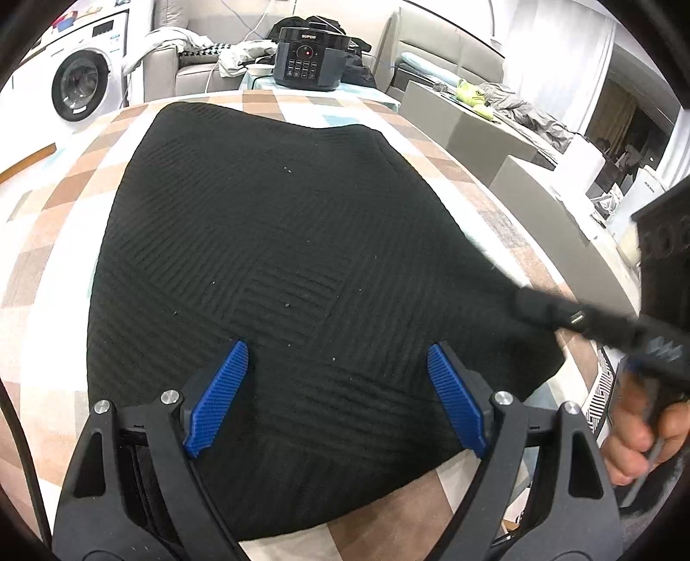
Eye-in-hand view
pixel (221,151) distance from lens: 0.21 metres
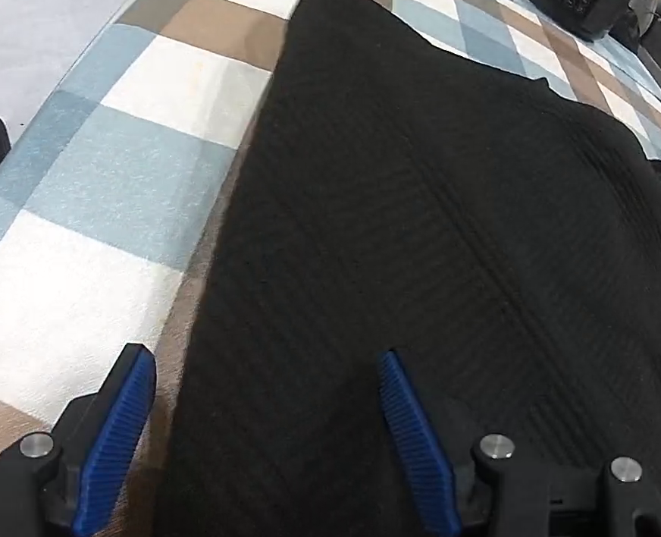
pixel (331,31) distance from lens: 0.22 metres
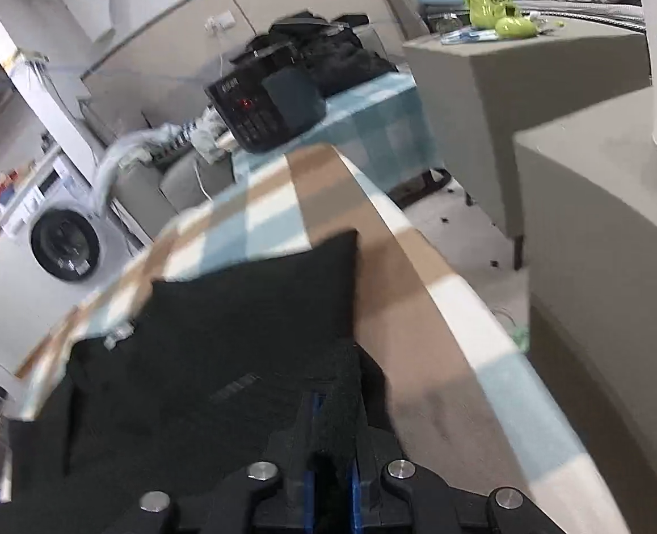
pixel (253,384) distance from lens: 0.20 metres
